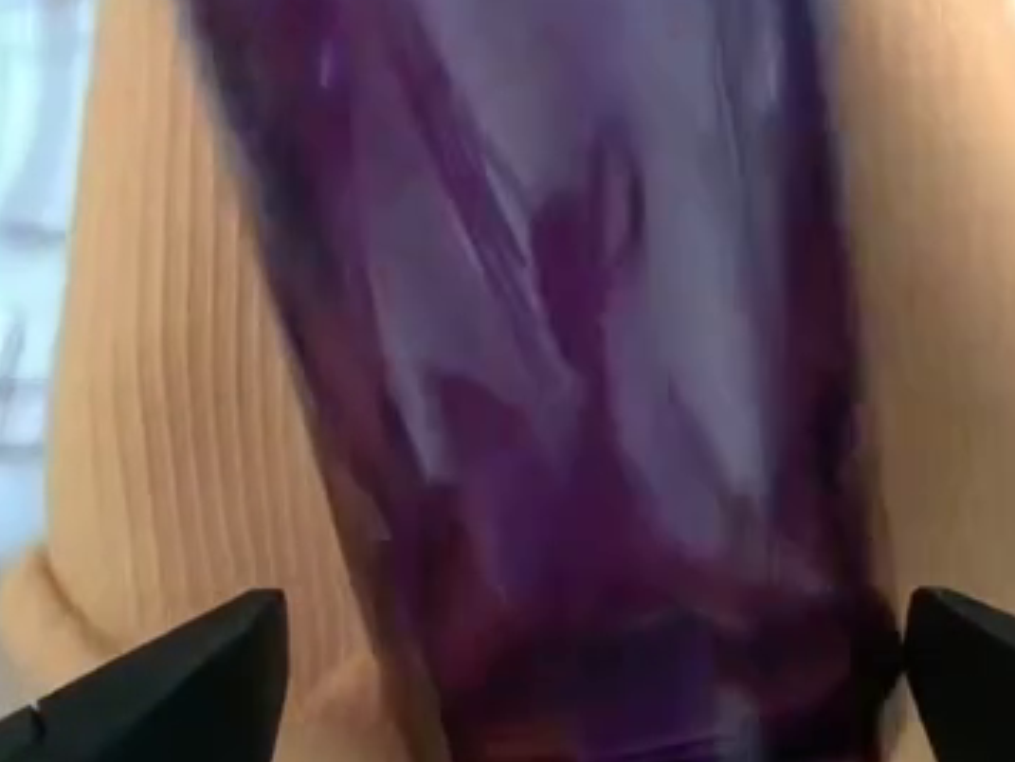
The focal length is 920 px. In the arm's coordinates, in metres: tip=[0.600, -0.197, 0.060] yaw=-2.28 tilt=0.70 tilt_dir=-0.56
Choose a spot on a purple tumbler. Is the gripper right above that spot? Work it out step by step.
Purple tumbler: pixel (527, 120)
Going straight down, the gripper lands at: (608, 622)
Gap right in the picture ≈ -0.005 m
Gap up in the picture ≈ 0.042 m
Picture right, in the arm's axes = (cos(yaw), sin(yaw)) = (cos(-2.28), sin(-2.28)) = (-0.651, -0.759)
Picture up, in the arm's axes = (-sin(yaw), cos(yaw)) = (0.759, -0.651)
Move = gap right · picture right + gap up · picture up = -0.005 · (-0.651, -0.759) + 0.042 · (0.759, -0.651) = (0.035, -0.024) m
New position = tip + move = (0.600, -0.197) + (0.035, -0.024) = (0.635, -0.221) m
Length of the move = √(0.035² + (-0.024)²) = 0.042 m
Lined up (within 0.02 m)? 0.042 ≥ 0.02, so no
